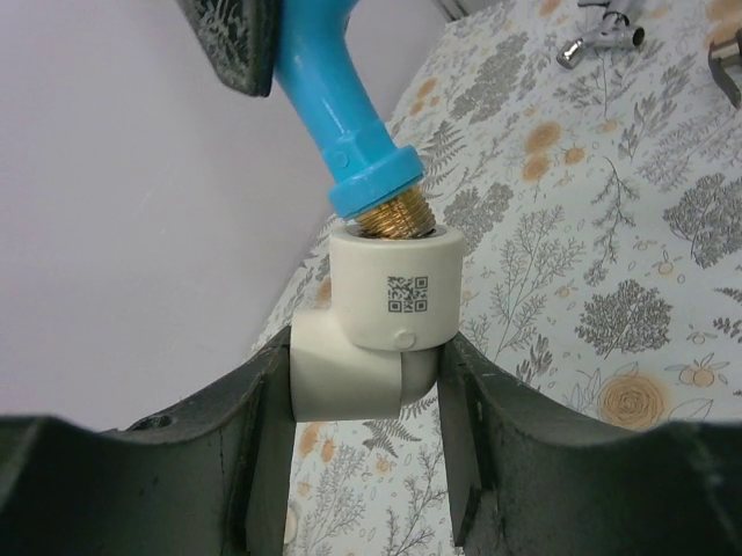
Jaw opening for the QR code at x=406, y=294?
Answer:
0.4 in.
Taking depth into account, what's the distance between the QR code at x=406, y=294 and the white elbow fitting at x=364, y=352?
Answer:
0.8 in.
